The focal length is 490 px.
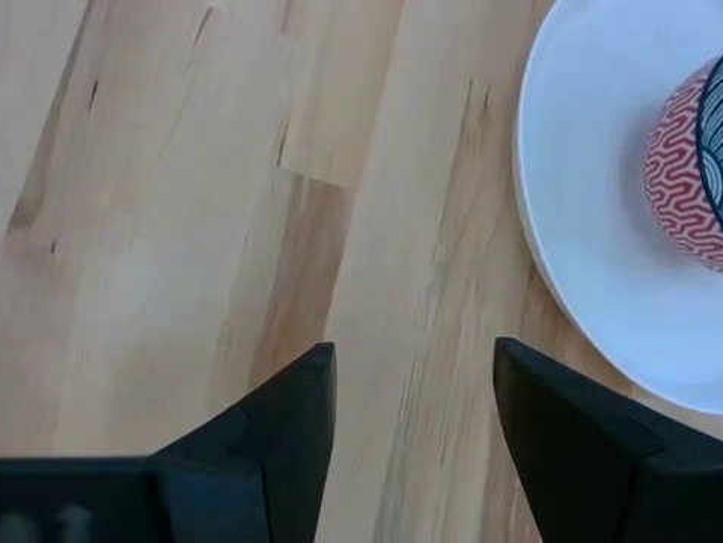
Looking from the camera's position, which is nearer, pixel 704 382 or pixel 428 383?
pixel 428 383

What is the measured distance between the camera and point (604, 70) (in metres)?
0.276

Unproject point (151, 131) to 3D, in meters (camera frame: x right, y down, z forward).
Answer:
(-0.089, -0.059, 0.208)

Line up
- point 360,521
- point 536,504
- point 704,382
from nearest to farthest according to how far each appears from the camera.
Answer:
point 536,504
point 360,521
point 704,382

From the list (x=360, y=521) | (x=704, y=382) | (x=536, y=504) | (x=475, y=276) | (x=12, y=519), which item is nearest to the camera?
(x=12, y=519)

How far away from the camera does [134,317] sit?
0.199 meters

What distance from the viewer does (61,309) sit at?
0.628 feet

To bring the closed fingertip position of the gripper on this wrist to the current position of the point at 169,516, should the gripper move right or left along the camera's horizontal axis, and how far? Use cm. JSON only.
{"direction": "left", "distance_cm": 2.6}

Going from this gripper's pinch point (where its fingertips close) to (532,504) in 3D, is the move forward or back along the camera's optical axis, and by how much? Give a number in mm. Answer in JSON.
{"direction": "back", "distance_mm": 22}

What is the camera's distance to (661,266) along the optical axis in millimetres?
275

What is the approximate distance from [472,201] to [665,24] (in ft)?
0.582

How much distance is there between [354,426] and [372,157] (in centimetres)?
12.5

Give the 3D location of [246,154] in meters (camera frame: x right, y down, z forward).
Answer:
(-0.051, -0.052, 0.218)

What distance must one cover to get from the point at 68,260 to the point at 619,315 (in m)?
0.266

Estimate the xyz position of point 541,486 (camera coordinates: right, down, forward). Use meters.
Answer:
(0.031, 0.037, 0.083)

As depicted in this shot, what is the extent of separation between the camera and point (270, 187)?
0.220m

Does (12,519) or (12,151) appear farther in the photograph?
(12,151)

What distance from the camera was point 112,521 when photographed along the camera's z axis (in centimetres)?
3.7

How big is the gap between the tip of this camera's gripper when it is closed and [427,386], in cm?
12.8

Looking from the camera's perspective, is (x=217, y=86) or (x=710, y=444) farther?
(x=217, y=86)

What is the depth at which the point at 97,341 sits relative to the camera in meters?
0.194

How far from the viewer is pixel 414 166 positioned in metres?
0.240

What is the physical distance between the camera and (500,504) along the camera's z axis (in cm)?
23.5

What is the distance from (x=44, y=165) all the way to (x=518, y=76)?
231 millimetres

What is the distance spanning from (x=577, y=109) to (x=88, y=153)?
0.245 m

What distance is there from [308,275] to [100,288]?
0.085 m

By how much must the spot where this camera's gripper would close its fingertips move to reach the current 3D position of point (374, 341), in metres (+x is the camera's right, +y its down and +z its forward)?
(-0.006, 0.012, 0.117)
